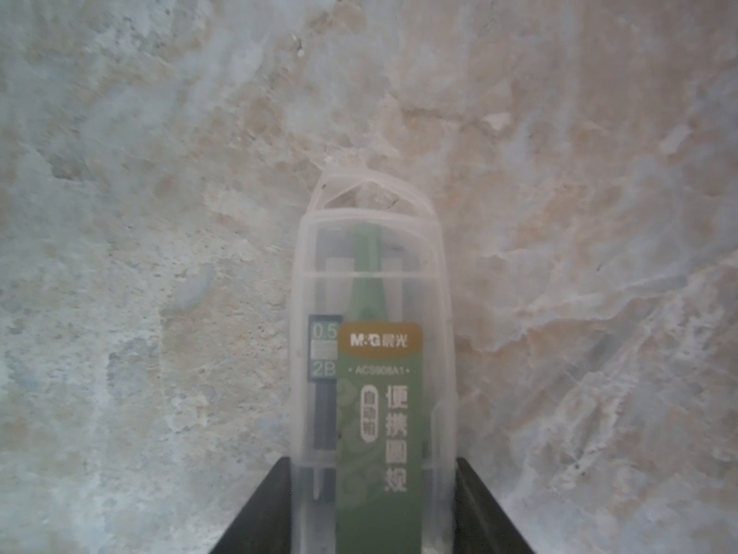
- Tell me if the surface at (168, 231) is nearer to the camera than 44 mm.
= no
- How far away does the surface at (715, 516) sit from the point where this was shot? Report lengths in millimetres.
= 90
- How far away from the viewer does the surface at (116, 159) sit? Report lengths in millimetres.
= 100
- In three-dimensional space, how far apart are the surface at (715, 516) and the surface at (309, 55)? Report lengths in millimetres.
= 180
- What depth does the camera see the surface at (554, 346) at? Report lengths in millimetres.
= 93
- What's the range from the camera to the surface at (309, 55)? Report lengths in millimetres.
= 99
- How far does the surface at (187, 380) lie from the point of view of this shot? Report lengths in millimetres.
= 97
